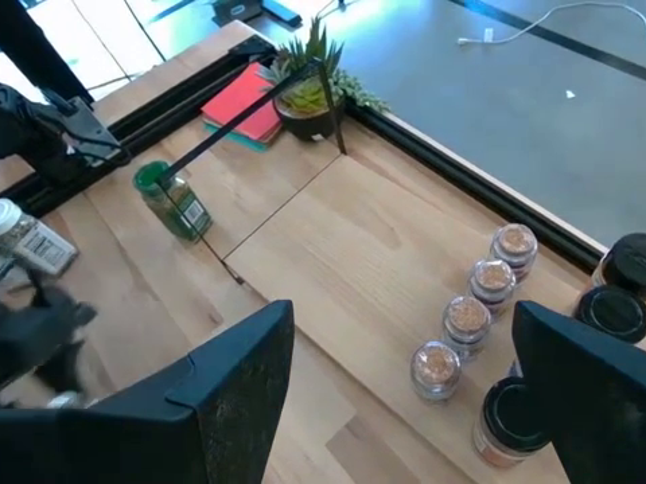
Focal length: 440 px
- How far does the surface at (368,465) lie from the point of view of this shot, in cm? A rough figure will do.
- 39 centimeters
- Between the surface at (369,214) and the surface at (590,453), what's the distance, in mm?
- 424 millimeters
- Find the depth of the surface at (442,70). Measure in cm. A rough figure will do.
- 190 centimeters
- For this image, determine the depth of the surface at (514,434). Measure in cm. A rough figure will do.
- 25 centimeters
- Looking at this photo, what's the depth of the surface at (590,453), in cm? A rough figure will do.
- 7 centimeters
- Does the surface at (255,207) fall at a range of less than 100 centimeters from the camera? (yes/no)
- yes
